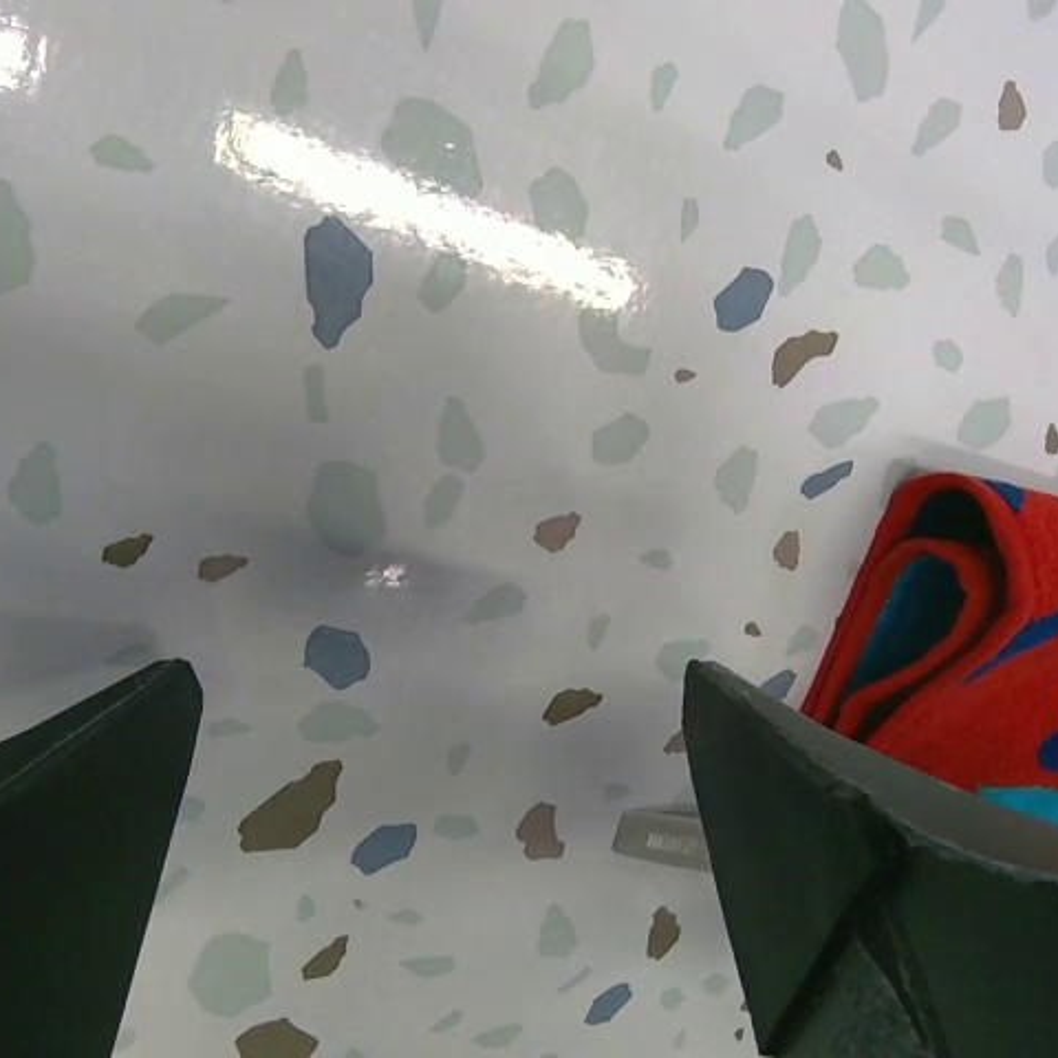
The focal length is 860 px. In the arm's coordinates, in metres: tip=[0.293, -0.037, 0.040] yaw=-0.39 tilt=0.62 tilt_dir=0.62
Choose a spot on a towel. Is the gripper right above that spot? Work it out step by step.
Towel: at (1001, 655)
Where the gripper would land: (387, 611)
Offset right in the picture: about 0.145 m
Offset up in the picture: about -0.022 m
Picture right, in the arm's axes = (cos(yaw), sin(yaw)) = (cos(-0.39), sin(-0.39)) = (0.925, -0.380)
Picture up, in the arm's axes = (-sin(yaw), cos(yaw)) = (0.380, 0.925)
Move = offset right * picture right + offset up * picture up = 0.145 * (0.925, -0.380) + (-0.022) * (0.380, 0.925) = (0.126, -0.075) m
New position = tip + move = (0.293, -0.037) + (0.126, -0.075) = (0.419, -0.112) m
Distance to move = sqrt(0.126^2 + (-0.075)^2) = 0.147 m
Lined up (within 0.02 m)? 0.147 >= 0.02, so no
